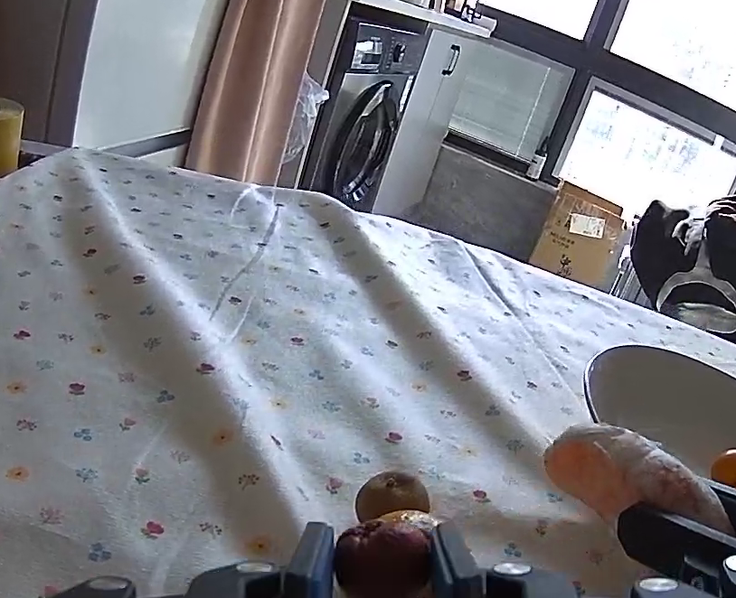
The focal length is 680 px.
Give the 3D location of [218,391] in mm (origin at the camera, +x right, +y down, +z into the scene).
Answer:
(-62, 37, 270)

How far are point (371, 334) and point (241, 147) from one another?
3.175 feet

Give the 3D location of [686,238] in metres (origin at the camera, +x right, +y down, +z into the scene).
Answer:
(0.629, -0.133, 1.231)

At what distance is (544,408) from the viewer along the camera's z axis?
0.359 m

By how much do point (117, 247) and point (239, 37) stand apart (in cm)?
92.6

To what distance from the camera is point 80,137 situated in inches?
36.22

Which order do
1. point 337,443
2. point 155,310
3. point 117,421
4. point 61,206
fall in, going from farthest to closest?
point 61,206 → point 155,310 → point 337,443 → point 117,421

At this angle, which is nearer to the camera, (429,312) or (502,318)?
(429,312)

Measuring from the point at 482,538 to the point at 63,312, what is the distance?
0.218m

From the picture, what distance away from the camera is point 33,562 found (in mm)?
178

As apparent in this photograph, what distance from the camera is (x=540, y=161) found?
109.48 inches

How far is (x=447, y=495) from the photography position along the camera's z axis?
0.874 ft

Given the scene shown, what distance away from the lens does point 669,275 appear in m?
1.238

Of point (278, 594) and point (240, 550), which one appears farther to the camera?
point (240, 550)

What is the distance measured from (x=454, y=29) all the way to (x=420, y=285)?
6.932 feet

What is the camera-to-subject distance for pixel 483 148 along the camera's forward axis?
2901 millimetres

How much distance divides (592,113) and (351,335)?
8.888 feet

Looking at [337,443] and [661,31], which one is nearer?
[337,443]

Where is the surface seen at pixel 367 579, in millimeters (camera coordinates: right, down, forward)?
(0, 58, 132)

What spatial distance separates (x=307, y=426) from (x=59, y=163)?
303 mm

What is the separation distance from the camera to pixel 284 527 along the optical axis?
0.729 ft

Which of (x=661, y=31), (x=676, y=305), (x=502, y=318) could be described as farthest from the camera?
(x=661, y=31)

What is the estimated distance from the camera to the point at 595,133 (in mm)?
2764
